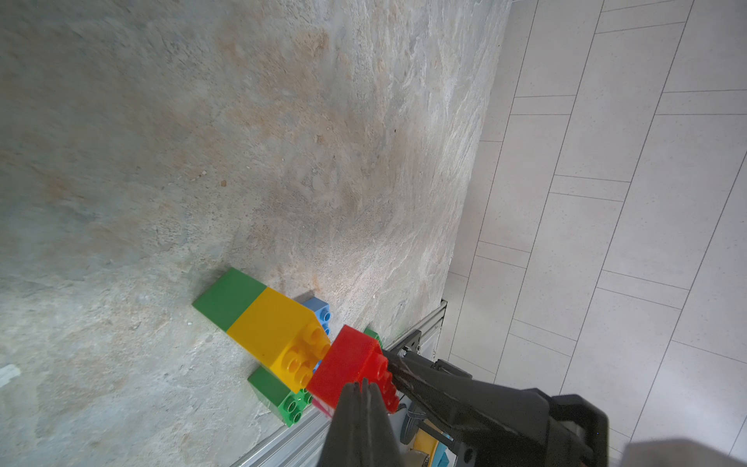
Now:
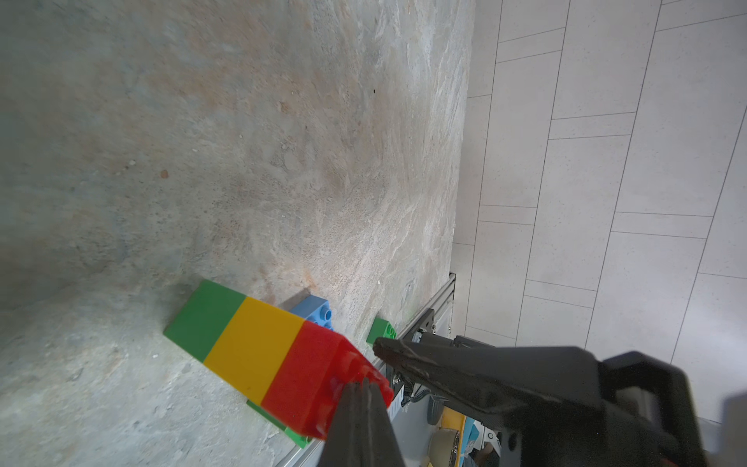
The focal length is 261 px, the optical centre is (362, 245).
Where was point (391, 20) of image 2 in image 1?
[419, 74]
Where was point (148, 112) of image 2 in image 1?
[222, 137]
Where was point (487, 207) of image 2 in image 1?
[485, 244]
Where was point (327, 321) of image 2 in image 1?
[325, 322]
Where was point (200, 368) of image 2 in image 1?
[219, 340]
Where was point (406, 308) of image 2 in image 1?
[395, 325]
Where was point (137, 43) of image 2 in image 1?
[226, 88]
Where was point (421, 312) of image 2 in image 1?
[408, 332]
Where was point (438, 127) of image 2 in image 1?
[448, 165]
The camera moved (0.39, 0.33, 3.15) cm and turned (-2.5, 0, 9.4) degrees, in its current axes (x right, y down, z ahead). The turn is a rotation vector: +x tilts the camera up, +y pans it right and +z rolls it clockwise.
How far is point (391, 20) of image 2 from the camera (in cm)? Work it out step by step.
Same point in image 1: (419, 74)
Lens distortion: small, but non-square pixels can throw off triangulation
Depth by eye ≈ 24.3 cm
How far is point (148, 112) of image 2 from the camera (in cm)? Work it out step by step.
Same point in image 1: (222, 137)
Lens distortion: small, but non-square pixels can throw off triangulation
Depth by eye ≈ 10.5 cm
